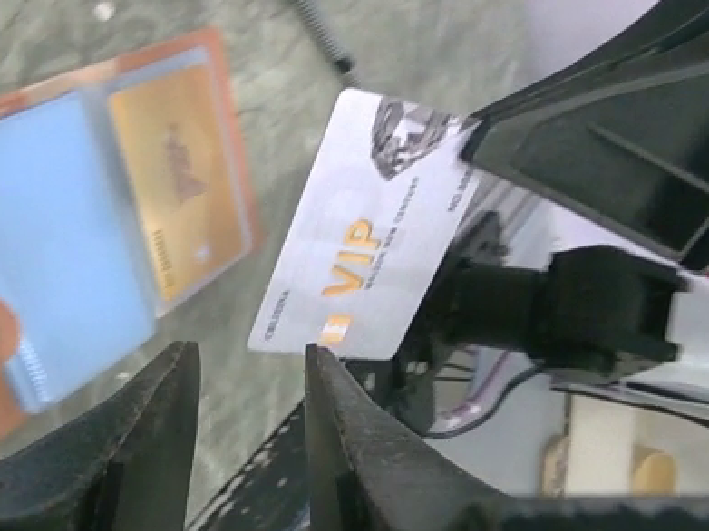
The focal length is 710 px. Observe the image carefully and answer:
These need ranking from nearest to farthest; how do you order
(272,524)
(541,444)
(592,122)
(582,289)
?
(592,122), (272,524), (582,289), (541,444)

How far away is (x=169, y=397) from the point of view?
10.6cm

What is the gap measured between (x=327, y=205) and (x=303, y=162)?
0.602ft

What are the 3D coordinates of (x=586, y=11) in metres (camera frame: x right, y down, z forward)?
(0.215, -0.237, 0.688)

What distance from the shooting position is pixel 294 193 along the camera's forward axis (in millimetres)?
372

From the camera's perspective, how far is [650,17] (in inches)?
8.86

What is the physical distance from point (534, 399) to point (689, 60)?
66.0cm

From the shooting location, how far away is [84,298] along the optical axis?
243mm

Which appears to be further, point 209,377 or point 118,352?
point 209,377

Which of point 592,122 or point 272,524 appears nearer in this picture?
point 592,122

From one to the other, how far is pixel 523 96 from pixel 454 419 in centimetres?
42.1

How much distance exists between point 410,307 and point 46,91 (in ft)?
0.470

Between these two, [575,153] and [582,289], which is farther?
[582,289]

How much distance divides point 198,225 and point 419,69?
0.247 metres

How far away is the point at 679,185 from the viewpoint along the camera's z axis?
0.728 ft

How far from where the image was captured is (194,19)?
0.296 metres

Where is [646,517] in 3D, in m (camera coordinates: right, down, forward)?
(0.014, 0.012, 0.035)

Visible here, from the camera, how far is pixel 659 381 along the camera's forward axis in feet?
1.581

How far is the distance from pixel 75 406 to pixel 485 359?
432mm

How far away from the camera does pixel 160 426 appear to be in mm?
97

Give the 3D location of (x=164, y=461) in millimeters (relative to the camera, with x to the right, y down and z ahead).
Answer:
(-28, 28, 100)

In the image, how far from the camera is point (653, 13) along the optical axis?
226mm

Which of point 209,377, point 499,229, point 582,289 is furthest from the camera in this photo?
point 499,229
